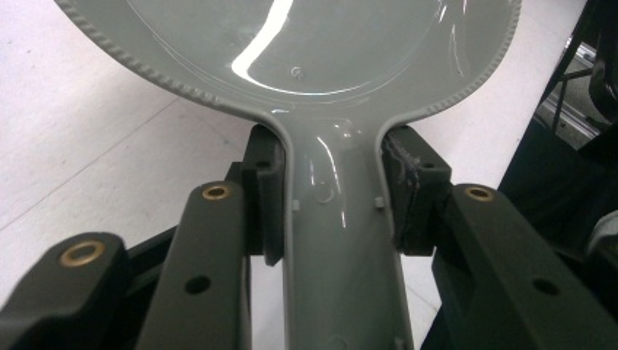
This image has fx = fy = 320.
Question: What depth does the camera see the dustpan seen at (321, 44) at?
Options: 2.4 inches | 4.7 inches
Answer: 4.7 inches

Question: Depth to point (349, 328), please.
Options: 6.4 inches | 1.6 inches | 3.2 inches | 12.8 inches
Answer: 3.2 inches

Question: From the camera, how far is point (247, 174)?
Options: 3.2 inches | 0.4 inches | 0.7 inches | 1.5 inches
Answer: 3.2 inches

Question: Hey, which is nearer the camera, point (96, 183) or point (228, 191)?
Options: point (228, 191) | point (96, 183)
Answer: point (228, 191)

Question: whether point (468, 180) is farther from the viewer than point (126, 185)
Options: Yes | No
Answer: Yes

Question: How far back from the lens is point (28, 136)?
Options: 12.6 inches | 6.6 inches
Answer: 6.6 inches

